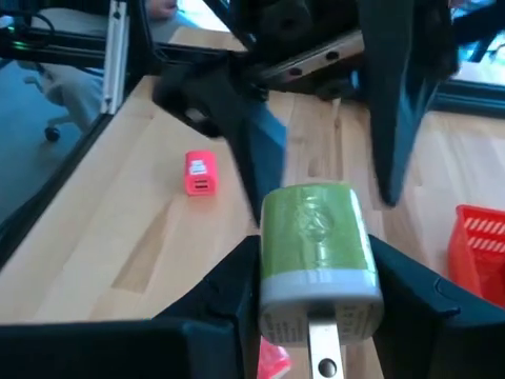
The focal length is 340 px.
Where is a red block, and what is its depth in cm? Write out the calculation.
Position in the image: (199, 158)
Edge pixels: (200, 151), (200, 195)
Span in pixels = 195 − 151 = 44 px
True span ≈ 5.0 cm
Distance from the camera = focal length × true span ÷ span in pixels = 340 × 5.0 ÷ 44 = 38.6 cm
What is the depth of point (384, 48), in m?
0.129
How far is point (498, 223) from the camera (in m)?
0.334
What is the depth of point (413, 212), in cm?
39.6
